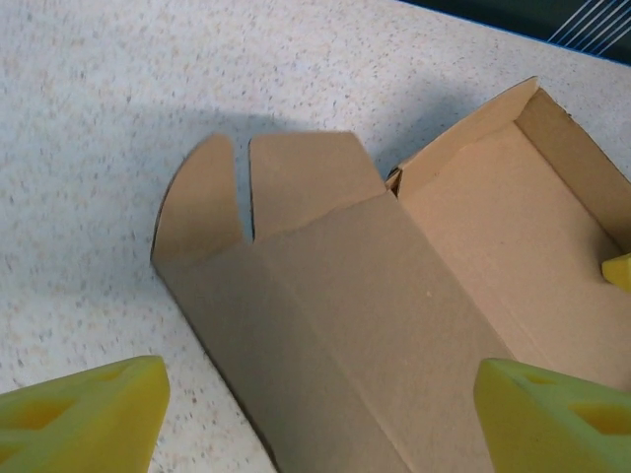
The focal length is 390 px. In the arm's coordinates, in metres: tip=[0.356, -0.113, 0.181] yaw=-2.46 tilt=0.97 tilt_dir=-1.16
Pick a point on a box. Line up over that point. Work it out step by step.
Box: pixel (476, 226)
Going straight down, the gripper lands at: (223, 400)
Error right in the picture ≈ 0.212 m
Error up in the picture ≈ 0.152 m
Picture right, in the arm's axes = (cos(yaw), sin(yaw)) = (cos(-2.46), sin(-2.46)) = (-0.777, -0.630)
Picture up, in the arm's axes = (-sin(yaw), cos(yaw)) = (0.630, -0.777)
Move = error right × picture right + error up × picture up = 0.212 × (-0.777, -0.630) + 0.152 × (0.630, -0.777) = (-0.069, -0.252) m
Target = tip + move = (0.356, -0.113) + (-0.069, -0.252) = (0.287, -0.365) m
Length of the move = √((-0.069)² + (-0.252)²) = 0.261 m
Lined up before the move (within 0.02 m)? 0.261 ≥ 0.02, so no
